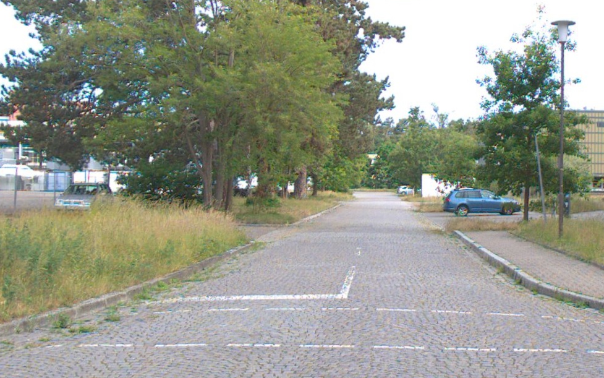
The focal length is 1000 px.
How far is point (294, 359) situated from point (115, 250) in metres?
10.4

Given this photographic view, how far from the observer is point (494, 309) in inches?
517

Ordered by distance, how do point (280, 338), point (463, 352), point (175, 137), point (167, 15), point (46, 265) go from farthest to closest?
point (175, 137) > point (167, 15) > point (46, 265) > point (280, 338) > point (463, 352)

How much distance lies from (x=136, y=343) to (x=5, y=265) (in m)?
3.05

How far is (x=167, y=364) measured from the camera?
8901mm

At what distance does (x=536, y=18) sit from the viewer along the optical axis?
36916mm

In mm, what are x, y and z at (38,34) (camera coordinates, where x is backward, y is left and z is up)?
(-49825, 12637, 7117)

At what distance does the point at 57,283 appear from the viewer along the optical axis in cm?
1263

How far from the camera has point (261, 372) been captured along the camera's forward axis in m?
8.45

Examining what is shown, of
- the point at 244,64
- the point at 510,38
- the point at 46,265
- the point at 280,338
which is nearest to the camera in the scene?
the point at 280,338

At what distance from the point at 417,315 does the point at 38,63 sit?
124 feet

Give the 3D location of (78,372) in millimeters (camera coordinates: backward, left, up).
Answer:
(-8598, 1849, -1460)

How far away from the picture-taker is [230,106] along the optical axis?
41.9 metres

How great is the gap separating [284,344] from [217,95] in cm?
2801

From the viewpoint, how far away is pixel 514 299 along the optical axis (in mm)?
14491

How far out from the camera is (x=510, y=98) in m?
37.0

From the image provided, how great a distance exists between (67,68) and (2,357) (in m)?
35.3

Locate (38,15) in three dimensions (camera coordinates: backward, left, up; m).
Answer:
(-48.68, 12.35, 7.83)

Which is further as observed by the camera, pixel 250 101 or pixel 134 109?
pixel 134 109

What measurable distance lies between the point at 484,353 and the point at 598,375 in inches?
50.4

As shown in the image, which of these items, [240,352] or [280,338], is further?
[280,338]

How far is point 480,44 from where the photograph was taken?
1438 inches

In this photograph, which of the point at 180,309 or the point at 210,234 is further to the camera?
the point at 210,234
